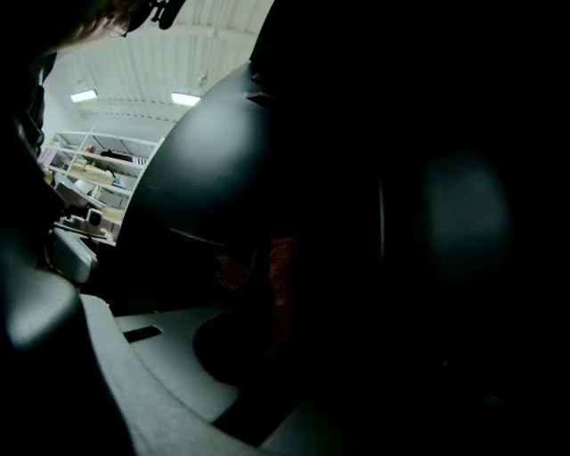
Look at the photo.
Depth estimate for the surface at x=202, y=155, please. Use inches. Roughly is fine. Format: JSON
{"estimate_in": 4}
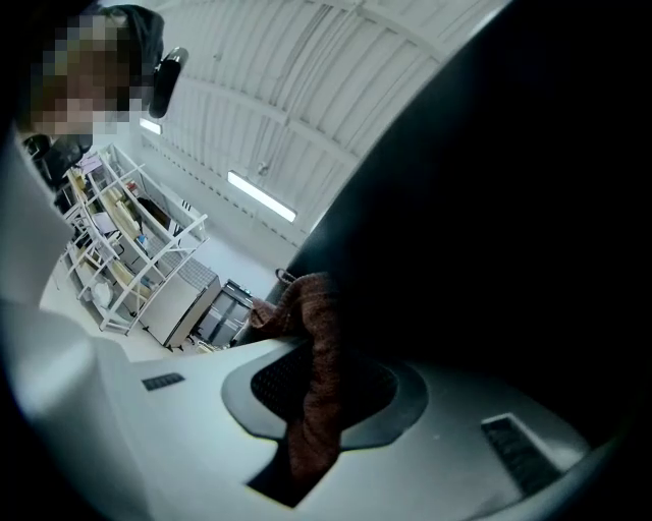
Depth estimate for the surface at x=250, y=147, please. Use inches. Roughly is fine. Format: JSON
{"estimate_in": 71}
